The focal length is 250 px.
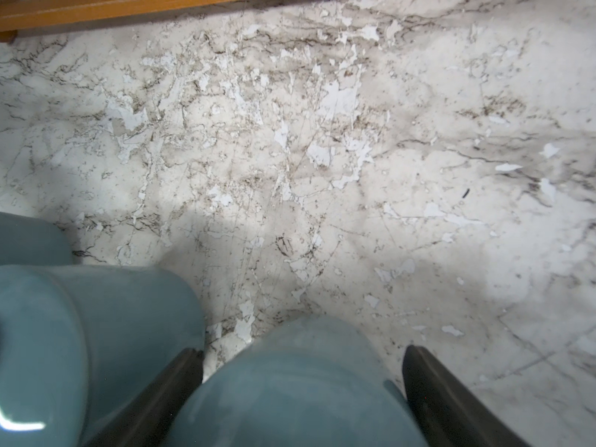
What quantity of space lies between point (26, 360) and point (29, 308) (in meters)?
0.014

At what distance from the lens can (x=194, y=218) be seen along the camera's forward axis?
0.524ft

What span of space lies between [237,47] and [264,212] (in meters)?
0.114

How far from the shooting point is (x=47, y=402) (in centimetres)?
6.4

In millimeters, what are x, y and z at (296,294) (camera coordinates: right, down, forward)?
(-1, 37, 142)

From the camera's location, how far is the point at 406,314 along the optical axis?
131 millimetres

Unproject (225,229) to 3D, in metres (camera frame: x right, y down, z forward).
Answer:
(-0.045, 0.003, 0.155)

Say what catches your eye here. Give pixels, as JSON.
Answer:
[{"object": "pale blue tea canister", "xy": [297, 395]}]

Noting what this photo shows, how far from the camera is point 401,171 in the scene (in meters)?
0.143

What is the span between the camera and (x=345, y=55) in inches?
6.32

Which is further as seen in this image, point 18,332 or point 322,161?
point 322,161

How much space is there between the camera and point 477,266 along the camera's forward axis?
0.130 m

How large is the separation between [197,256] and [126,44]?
0.552 feet

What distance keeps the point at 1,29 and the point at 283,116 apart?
233 mm

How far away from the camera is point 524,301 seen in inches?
4.88

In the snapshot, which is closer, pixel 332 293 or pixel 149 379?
pixel 149 379

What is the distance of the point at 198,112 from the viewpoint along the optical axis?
0.563 feet
